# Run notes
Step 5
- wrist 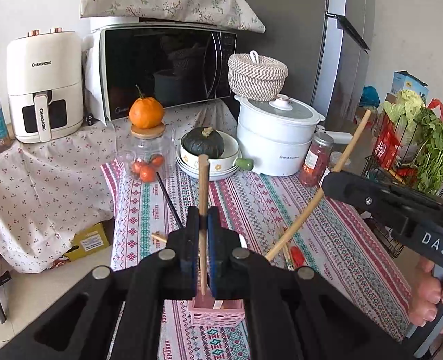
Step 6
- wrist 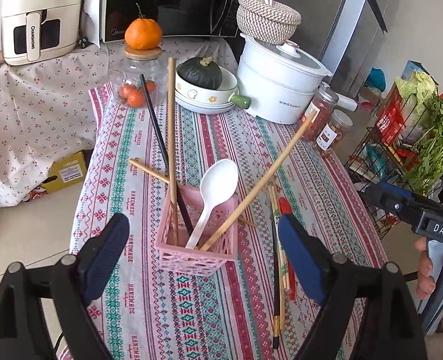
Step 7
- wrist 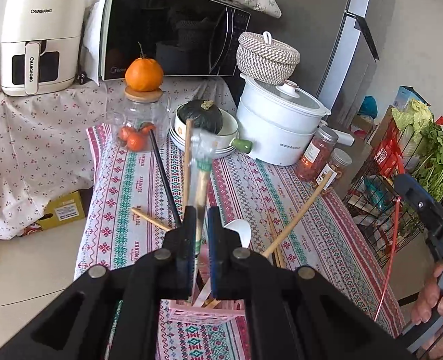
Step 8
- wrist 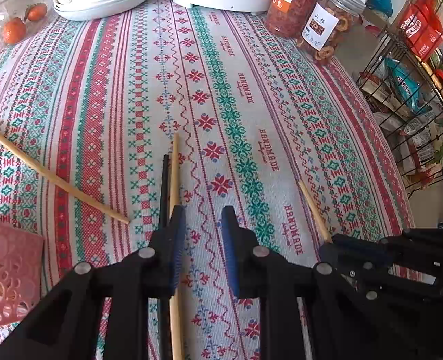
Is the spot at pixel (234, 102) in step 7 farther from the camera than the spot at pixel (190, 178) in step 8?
Yes.
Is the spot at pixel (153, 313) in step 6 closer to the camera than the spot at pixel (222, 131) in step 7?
Yes.
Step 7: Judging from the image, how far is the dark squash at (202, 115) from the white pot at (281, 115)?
Approximately 17.5 centimetres.
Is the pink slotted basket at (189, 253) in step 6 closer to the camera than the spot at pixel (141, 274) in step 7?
No.
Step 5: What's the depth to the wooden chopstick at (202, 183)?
Approximately 11.7 centimetres.
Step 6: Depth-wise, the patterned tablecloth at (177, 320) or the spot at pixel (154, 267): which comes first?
The patterned tablecloth at (177, 320).
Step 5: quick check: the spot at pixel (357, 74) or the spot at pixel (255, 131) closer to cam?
The spot at pixel (255, 131).
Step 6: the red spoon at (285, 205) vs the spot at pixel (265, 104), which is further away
The spot at pixel (265, 104).
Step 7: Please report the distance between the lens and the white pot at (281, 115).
Approximately 44.0 centimetres.
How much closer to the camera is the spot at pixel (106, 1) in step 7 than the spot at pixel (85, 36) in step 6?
10.8 centimetres.
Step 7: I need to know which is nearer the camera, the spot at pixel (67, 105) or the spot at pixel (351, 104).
The spot at pixel (67, 105).
